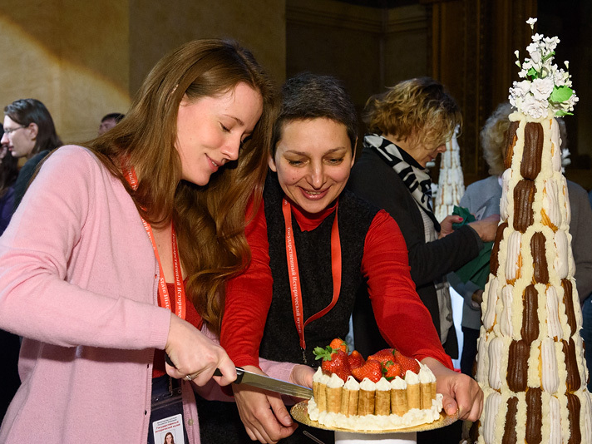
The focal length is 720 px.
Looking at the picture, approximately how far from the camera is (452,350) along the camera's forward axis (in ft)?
9.18

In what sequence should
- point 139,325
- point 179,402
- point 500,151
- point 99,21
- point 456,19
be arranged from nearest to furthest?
point 139,325
point 179,402
point 500,151
point 99,21
point 456,19

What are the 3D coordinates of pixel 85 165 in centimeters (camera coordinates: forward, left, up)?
(132, 39, 11)

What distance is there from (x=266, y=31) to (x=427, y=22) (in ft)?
6.45

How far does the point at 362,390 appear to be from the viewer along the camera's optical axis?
138 centimetres

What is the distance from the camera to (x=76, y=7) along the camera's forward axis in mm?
4830

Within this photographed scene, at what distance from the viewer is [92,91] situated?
4.87 m

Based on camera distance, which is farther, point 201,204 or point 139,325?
point 201,204

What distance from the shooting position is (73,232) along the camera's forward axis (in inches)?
49.2

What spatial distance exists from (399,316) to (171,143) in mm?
655

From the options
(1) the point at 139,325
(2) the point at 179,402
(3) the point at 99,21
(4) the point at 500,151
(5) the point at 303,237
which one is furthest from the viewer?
(3) the point at 99,21

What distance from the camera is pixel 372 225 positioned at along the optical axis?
1.83 metres

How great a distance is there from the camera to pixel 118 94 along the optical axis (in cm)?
488

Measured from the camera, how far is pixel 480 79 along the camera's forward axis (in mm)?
6392

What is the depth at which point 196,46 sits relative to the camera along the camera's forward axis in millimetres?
1454

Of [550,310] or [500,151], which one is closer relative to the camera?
[550,310]

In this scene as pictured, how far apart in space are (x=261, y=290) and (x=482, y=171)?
513 centimetres

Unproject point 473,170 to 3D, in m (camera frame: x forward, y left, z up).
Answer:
(6.50, -1.60, 0.47)

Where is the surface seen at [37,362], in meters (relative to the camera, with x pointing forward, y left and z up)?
(1.34, 0.48, -0.26)

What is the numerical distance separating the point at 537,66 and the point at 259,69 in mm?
719

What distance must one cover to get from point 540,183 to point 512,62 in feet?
16.3

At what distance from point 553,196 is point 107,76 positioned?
3.75 metres

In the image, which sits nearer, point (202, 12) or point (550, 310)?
point (550, 310)
